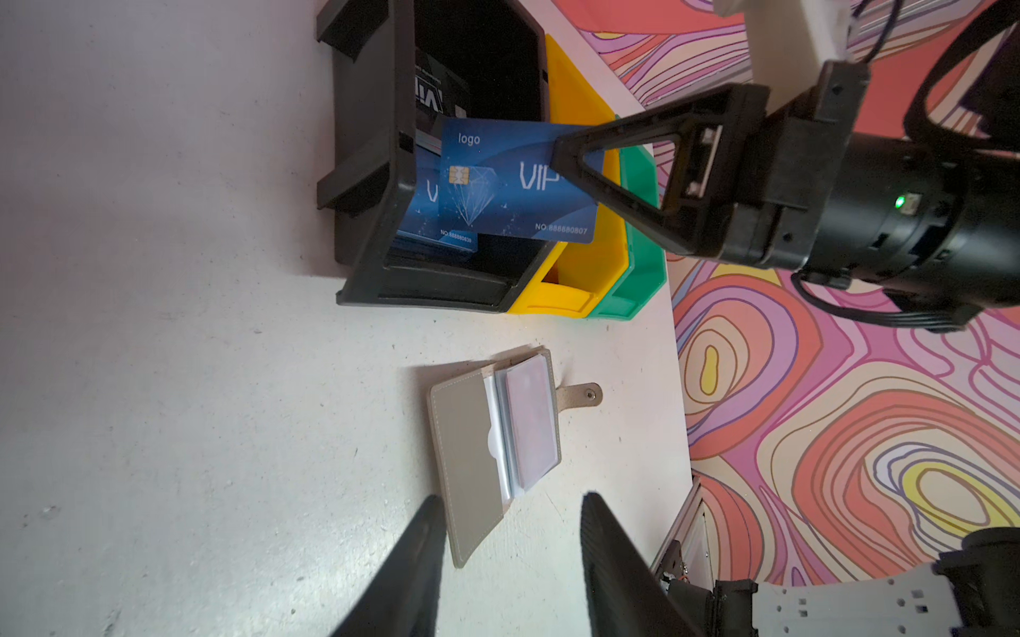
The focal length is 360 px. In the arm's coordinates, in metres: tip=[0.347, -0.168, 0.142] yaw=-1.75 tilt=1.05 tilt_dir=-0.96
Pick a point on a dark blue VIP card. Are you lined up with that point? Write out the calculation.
Dark blue VIP card: pixel (497, 187)
Going straight down, the gripper lands at: (300, 460)
Gap right in the image ≈ 0.050 m
Gap up in the image ≈ 0.129 m
Image right, in the arm's axes = (cos(yaw), sin(yaw)) = (cos(-1.75), sin(-1.75)) = (-0.178, -0.984)
Image up, in the arm's axes = (-sin(yaw), cos(yaw)) = (0.984, -0.178)
Move = gap right · image right + gap up · image up = 0.050 · (-0.178, -0.984) + 0.129 · (0.984, -0.178) = (0.118, -0.072) m
Target = tip + move = (0.347, -0.168) + (0.118, -0.072) = (0.465, -0.240) m
Distance to move = √(0.118² + (-0.072)²) = 0.138 m
Lined up (within 0.02 m)? 0.138 ≥ 0.02, so no
